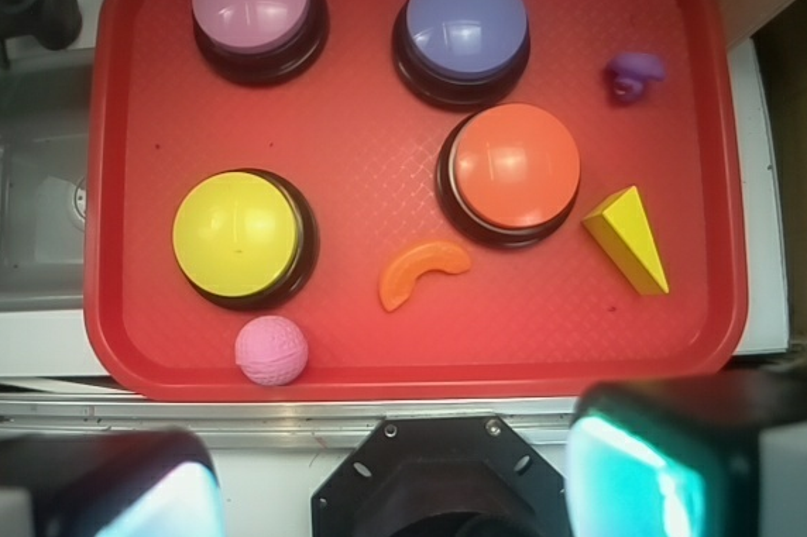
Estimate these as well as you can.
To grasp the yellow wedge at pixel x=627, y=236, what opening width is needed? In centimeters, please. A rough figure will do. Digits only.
3
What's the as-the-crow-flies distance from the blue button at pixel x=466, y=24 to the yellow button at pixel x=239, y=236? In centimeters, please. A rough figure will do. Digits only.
18
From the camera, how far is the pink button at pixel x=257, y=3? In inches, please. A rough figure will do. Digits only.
10
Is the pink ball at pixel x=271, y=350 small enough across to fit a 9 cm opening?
Yes
